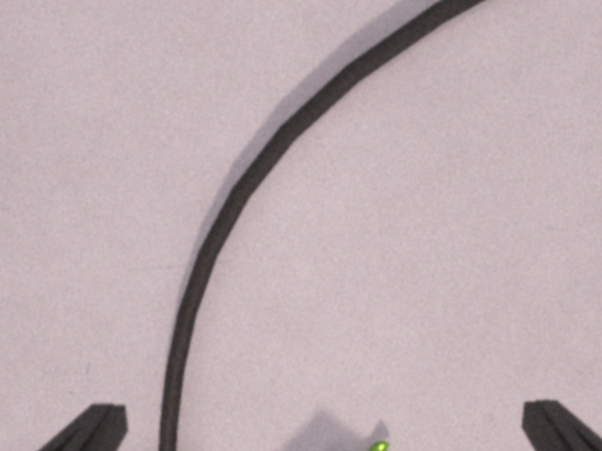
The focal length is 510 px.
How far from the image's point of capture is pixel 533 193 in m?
0.159

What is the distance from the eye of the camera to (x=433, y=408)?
18.2cm

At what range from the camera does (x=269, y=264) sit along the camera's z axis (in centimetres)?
17.1

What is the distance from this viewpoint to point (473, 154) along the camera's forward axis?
157 mm

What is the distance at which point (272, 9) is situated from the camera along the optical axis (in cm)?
14.9

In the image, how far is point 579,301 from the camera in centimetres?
16.9

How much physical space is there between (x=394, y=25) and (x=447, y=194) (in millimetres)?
54

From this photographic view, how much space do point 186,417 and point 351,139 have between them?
0.379 feet

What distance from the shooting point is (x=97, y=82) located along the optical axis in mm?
158

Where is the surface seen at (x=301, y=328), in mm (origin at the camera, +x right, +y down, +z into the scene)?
(0, 35, 176)

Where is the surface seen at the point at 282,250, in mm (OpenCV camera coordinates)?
(-6, 8, 169)

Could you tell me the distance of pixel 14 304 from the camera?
0.588ft

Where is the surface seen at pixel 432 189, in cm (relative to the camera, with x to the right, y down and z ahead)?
(4.2, -1.2, 16.1)

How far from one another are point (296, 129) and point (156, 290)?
73 mm

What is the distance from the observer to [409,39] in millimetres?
143
